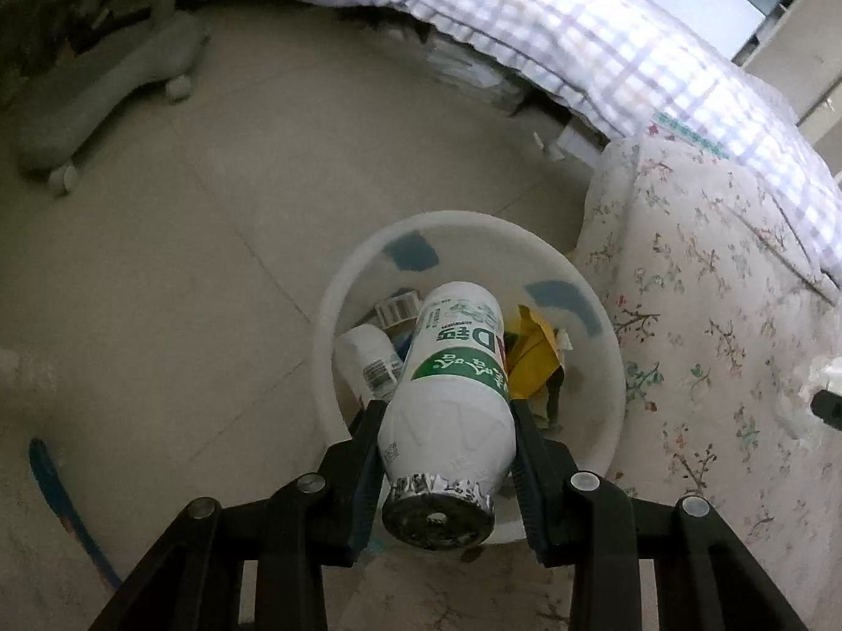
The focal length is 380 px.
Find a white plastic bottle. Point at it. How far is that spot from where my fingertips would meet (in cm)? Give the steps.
Where the fingertips would meet: at (450, 413), depth: about 13.1 cm
White plastic bottle: at (452, 392), depth: about 9.6 cm
Ahead = object depth - fingertip depth = 9.6 - 13.1 = -3.5 cm
Right of the fingertips: about 0.1 cm
Down from the fingertips: about -1.5 cm
Distance = sqrt(ahead^2 + right^2 + down^2) = sqrt((-3.5)^2 + 0.1^2 + (-1.5)^2) = 3.8 cm
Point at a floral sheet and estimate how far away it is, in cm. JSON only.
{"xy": [708, 331], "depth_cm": 22.1}
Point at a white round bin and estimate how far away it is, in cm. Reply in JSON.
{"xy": [339, 300], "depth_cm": 15.5}
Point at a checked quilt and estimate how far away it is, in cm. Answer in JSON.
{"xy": [554, 23], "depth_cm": 37.8}
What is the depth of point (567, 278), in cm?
21.4
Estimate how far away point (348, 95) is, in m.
0.62
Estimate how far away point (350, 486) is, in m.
0.08
